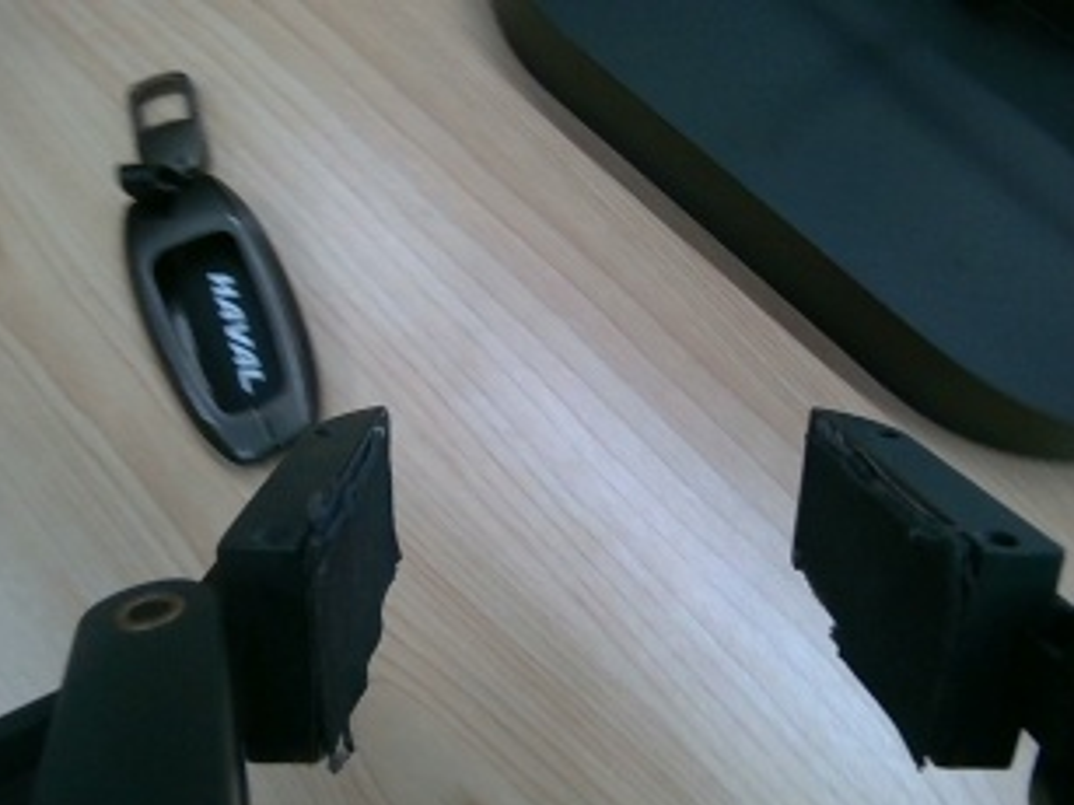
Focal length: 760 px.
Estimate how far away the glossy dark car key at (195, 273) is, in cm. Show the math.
Actual size ≈ 3.8 cm
Opposite edges: (140, 301), (265, 239)
Size in the image = √((265 - 140)² + (301 - 239)²) = 140 px
Depth = focal length · actual size / size in the image = 760 · 3.8 / 140 = 20.6 cm
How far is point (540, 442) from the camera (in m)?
0.219
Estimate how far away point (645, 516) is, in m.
0.213
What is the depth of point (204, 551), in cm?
20.6
